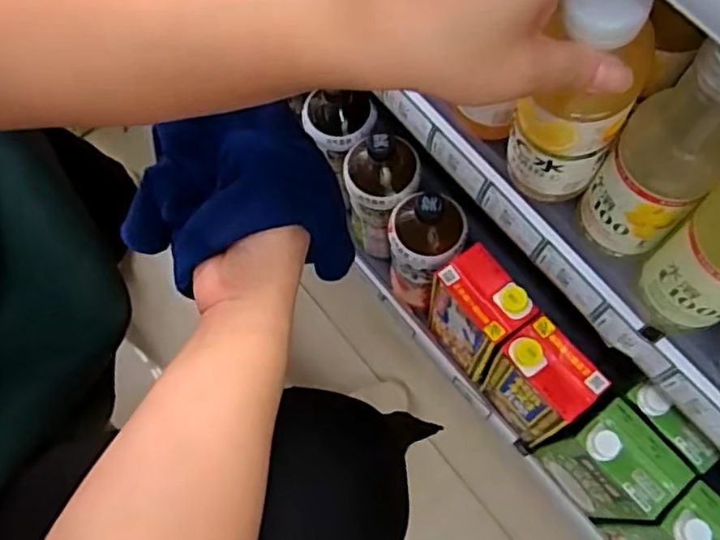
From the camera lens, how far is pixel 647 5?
0.878 ft

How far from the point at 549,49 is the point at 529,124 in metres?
0.091

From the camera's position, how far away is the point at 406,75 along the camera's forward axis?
26.6cm

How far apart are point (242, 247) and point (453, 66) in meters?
0.156

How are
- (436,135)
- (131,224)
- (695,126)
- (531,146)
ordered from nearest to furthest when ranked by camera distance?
(695,126)
(531,146)
(131,224)
(436,135)

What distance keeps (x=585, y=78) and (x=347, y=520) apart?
0.317m

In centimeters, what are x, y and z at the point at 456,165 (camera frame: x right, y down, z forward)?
(7.8, -8.5, 51.4)

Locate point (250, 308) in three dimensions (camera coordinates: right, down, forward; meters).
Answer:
(-0.061, 0.021, 0.360)

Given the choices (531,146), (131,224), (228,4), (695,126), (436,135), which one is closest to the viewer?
(228,4)

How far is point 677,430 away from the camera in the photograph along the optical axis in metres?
0.555

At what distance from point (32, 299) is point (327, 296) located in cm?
46.8

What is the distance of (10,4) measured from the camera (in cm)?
23.4

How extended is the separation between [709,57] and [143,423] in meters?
0.331

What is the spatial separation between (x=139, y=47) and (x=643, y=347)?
37.7 centimetres

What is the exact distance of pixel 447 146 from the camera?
510 mm

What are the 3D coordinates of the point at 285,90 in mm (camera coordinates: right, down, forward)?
(-32, -77, 277)

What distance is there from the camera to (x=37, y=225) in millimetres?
561

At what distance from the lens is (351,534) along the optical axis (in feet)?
1.405

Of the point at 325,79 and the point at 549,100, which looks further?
the point at 549,100

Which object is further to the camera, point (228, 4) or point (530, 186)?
point (530, 186)

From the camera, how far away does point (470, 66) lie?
263 millimetres

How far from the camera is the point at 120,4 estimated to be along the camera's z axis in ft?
0.786

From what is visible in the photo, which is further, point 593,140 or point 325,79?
point 593,140
